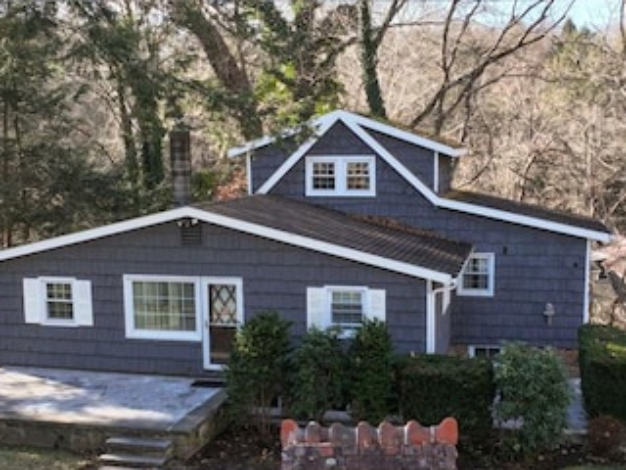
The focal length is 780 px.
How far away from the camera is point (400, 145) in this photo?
56.2ft

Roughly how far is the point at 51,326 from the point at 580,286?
1056 centimetres

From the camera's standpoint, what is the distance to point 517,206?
57.3 feet

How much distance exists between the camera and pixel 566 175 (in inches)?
1107

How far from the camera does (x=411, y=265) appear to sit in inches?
498

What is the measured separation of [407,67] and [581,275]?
15604 millimetres

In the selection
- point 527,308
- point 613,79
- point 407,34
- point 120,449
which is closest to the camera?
point 120,449

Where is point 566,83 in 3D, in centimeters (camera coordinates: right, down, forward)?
(891, -528, 2749)

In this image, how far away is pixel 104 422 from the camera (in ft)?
38.0

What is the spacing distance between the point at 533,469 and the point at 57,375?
8579 millimetres

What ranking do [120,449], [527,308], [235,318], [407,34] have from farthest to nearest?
1. [407,34]
2. [527,308]
3. [235,318]
4. [120,449]

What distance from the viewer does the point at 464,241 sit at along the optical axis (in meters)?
16.7

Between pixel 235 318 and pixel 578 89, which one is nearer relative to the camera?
pixel 235 318

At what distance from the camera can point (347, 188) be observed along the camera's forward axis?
17434 millimetres

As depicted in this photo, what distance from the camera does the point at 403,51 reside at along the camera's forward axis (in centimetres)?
2989

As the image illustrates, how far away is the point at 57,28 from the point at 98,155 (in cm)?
1319

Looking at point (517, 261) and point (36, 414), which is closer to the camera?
point (36, 414)

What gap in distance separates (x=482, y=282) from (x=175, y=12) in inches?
358

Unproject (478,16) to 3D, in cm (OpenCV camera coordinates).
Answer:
(560, -731, 2676)

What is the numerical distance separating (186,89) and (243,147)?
693 cm

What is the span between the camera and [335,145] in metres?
17.3

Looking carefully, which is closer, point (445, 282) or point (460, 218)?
point (445, 282)

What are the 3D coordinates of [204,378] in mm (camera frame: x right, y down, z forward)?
(-1920, 2561, 13729)
